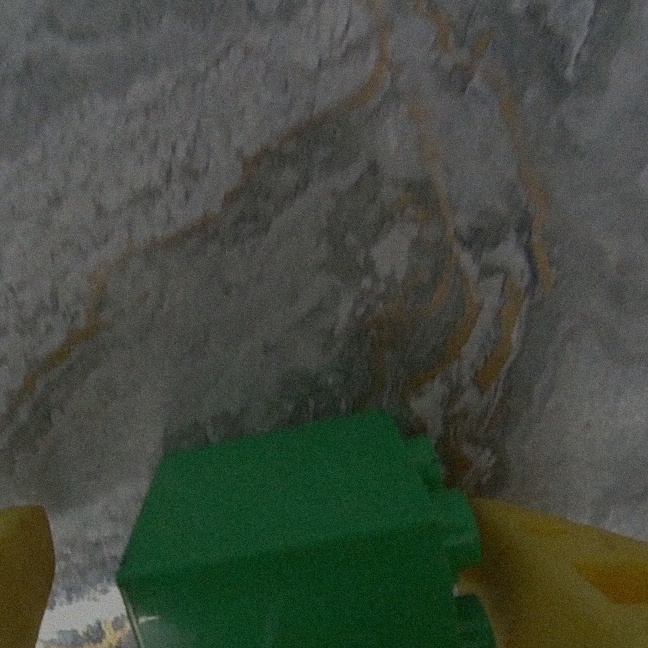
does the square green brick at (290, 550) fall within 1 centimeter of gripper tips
Nope

